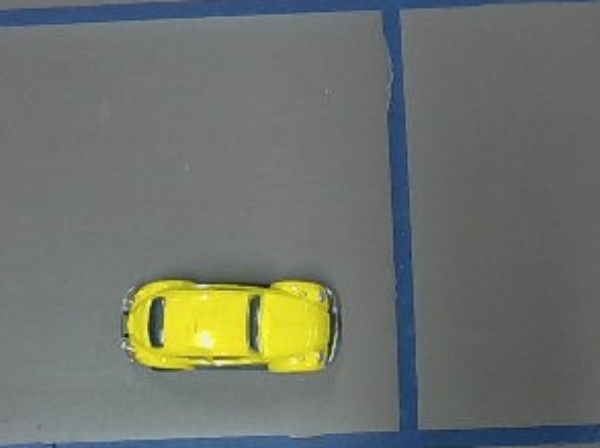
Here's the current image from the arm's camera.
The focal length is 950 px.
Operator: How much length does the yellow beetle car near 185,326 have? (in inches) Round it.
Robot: 4 in
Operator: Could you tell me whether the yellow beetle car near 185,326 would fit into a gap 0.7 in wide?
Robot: no
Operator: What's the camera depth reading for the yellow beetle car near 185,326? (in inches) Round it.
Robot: 19 in
